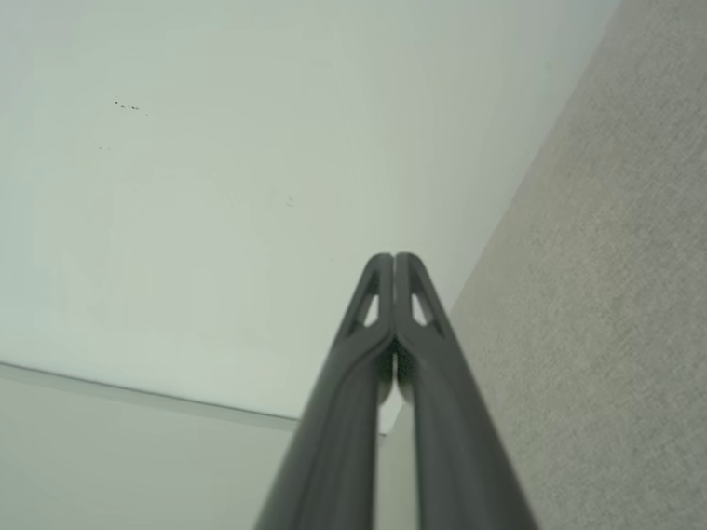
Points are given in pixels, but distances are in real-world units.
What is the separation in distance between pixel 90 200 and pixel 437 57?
22.31 inches

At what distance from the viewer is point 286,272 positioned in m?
0.826

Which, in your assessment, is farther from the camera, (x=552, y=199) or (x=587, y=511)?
(x=552, y=199)

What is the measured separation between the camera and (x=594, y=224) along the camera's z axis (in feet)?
0.891

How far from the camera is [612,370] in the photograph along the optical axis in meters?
0.226

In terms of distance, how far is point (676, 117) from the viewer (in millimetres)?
217

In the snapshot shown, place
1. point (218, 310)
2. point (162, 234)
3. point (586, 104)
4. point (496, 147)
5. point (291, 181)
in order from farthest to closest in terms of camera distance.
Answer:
point (218, 310) → point (162, 234) → point (291, 181) → point (496, 147) → point (586, 104)

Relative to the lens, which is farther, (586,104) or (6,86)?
(6,86)

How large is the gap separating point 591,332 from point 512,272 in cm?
13.8

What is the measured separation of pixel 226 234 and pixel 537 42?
0.557 meters

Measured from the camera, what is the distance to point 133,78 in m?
0.626

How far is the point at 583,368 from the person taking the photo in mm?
251

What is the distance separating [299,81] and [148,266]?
471 millimetres

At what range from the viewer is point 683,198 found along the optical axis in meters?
0.202

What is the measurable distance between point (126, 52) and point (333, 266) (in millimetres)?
435

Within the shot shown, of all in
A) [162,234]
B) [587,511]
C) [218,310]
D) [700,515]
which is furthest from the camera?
[218,310]

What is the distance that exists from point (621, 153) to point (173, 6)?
0.564 meters

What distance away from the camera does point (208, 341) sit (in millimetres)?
979

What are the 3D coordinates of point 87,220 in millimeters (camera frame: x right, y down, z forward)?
(-427, -73, 758)

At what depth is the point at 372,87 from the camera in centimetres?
59.3

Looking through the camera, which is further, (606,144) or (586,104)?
(586,104)

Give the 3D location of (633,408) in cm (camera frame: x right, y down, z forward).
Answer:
(13.2, 6.8, 20.7)

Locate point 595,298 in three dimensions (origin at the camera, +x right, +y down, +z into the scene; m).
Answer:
(0.140, 0.019, 0.254)
